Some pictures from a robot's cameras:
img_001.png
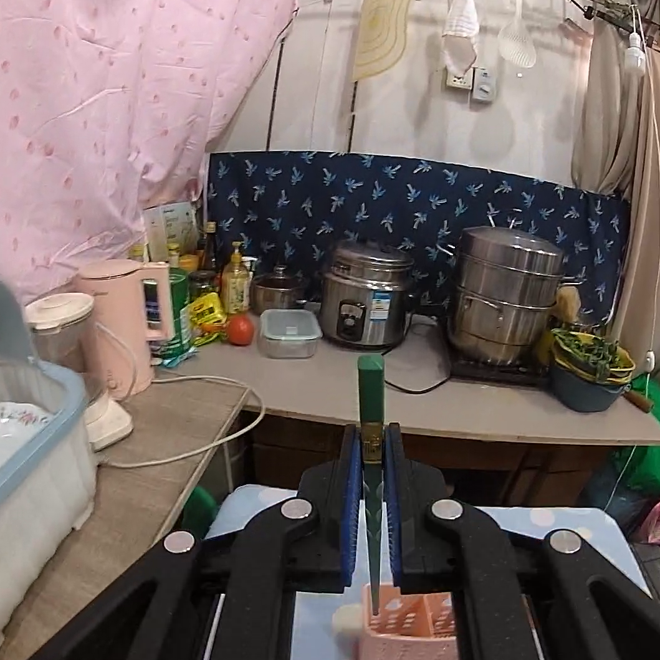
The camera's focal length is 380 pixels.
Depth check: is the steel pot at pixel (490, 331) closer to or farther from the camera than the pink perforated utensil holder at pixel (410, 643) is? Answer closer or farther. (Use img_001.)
farther
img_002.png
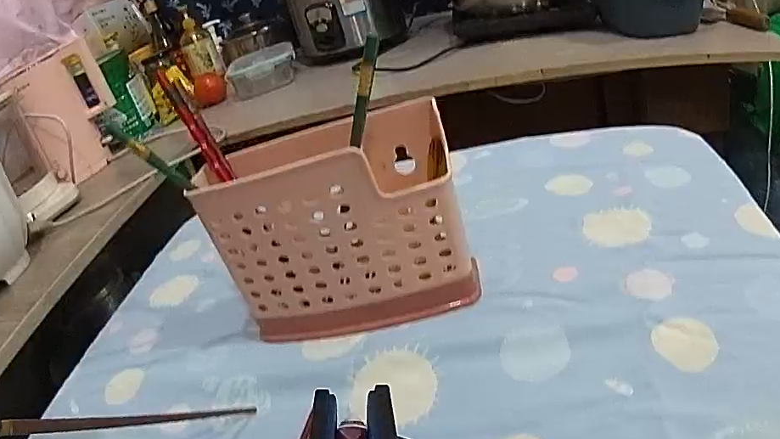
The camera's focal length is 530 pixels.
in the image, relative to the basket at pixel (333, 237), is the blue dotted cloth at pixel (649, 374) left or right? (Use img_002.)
right
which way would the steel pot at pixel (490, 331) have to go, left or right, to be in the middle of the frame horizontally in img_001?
left
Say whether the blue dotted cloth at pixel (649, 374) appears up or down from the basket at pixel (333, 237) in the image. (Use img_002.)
down
